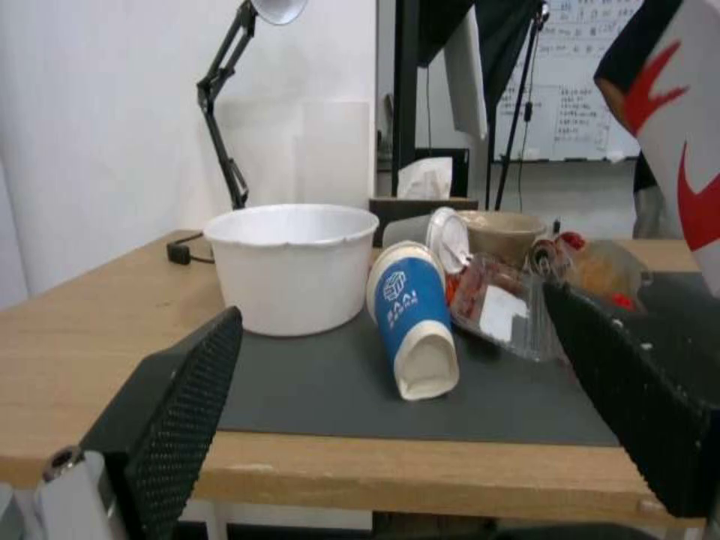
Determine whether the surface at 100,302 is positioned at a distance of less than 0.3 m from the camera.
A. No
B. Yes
A

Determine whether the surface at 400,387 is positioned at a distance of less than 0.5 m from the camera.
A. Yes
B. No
A

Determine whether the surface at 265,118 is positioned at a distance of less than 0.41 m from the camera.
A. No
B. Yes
A

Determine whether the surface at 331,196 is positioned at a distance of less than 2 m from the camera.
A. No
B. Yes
B

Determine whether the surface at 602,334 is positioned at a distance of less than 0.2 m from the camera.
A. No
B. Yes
B

